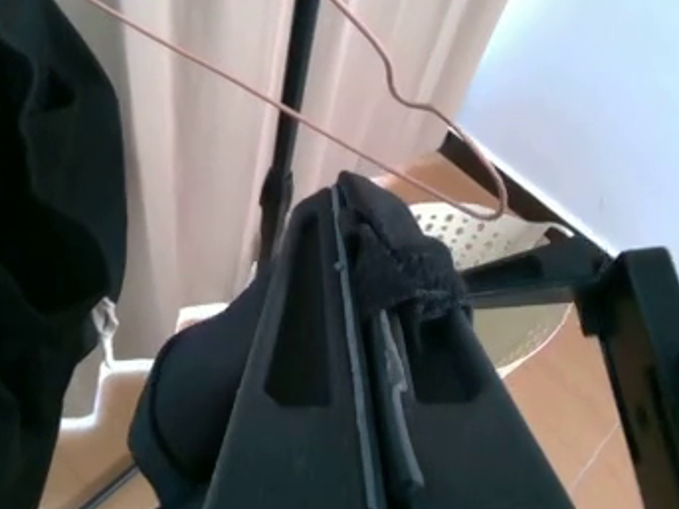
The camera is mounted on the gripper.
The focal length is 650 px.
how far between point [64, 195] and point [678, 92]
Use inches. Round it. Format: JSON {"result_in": 49}
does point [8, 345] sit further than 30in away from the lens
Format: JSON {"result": false}
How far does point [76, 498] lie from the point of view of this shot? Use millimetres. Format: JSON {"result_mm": 1170}
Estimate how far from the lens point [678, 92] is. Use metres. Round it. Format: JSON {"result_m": 1.29}
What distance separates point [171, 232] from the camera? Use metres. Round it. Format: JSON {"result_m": 1.01}
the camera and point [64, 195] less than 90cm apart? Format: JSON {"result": true}
